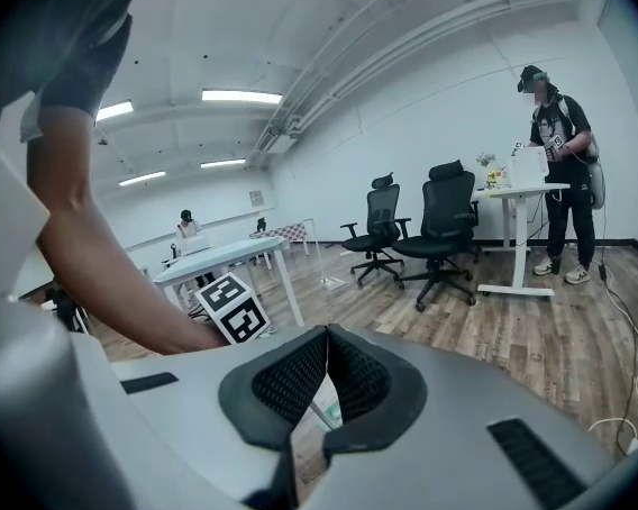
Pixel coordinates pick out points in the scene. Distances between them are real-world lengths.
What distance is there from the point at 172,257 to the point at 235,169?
350.3cm

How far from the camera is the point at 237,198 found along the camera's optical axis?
5229 mm

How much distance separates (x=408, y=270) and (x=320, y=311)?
3.541 feet

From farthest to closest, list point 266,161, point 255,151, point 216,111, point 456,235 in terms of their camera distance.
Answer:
point 266,161 → point 255,151 → point 216,111 → point 456,235

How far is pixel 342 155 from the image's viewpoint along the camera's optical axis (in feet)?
10.03

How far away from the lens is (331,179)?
11.477 ft

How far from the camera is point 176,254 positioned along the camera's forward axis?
4361mm

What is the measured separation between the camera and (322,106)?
239.9 centimetres

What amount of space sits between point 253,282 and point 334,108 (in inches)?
141.24

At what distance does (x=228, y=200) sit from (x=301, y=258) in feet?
11.61

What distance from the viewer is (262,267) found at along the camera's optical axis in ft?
12.12

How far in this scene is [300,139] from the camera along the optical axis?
388.5 centimetres

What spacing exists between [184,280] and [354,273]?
5.829 feet

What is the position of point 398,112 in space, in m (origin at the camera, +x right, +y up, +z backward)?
(1.174, 2.127, -1.897)

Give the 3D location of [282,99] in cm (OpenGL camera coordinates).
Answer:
(-66.9, 265.6, -222.8)

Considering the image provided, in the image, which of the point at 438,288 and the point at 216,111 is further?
the point at 216,111

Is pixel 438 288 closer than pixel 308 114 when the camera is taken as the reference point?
Yes

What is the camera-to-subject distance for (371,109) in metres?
2.20

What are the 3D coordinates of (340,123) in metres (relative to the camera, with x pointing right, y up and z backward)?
(0.407, 2.594, -2.767)

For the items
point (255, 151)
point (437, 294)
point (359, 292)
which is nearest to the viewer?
point (437, 294)

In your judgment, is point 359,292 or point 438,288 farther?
point 359,292

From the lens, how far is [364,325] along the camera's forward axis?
3.848 ft

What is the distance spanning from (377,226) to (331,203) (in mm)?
2042
